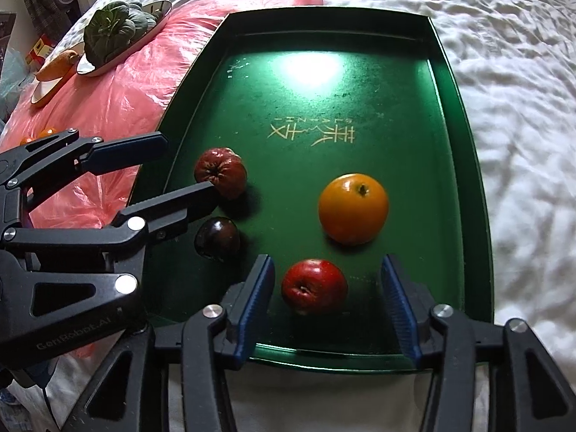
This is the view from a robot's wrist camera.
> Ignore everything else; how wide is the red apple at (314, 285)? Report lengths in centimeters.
~3.2 centimeters
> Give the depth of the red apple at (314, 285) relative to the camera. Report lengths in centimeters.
~11.6 centimeters
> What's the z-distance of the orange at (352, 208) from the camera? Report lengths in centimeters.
~12.8 centimeters
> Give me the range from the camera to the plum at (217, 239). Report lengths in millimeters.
~136 millimeters
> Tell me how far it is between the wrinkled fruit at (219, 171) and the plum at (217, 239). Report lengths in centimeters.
~3.8 centimeters
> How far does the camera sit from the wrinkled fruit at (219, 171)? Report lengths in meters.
~0.143 meters
